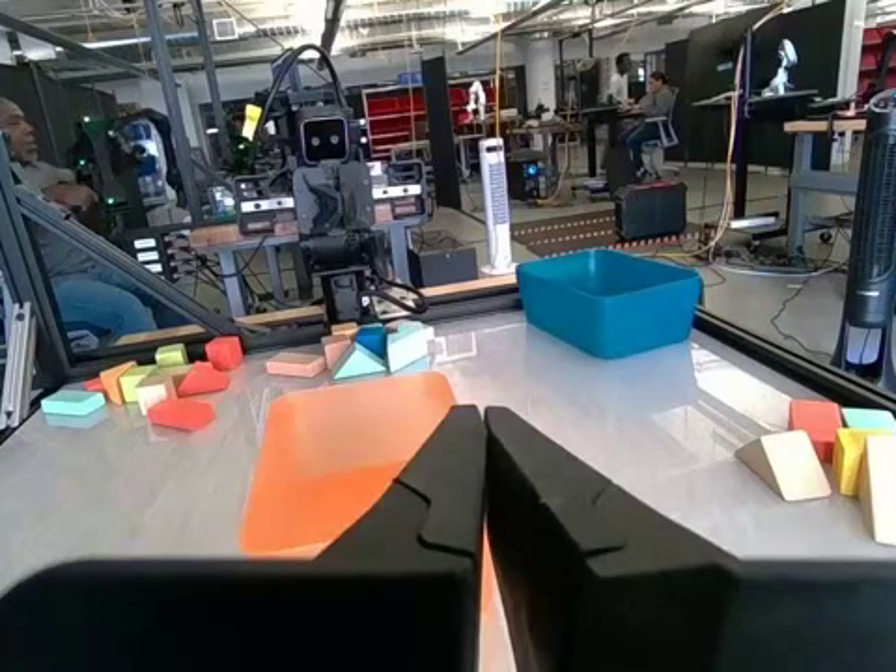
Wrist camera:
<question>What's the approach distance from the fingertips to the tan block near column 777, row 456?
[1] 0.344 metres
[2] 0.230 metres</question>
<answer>2</answer>
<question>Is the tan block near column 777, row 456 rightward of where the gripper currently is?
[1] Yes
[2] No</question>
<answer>1</answer>
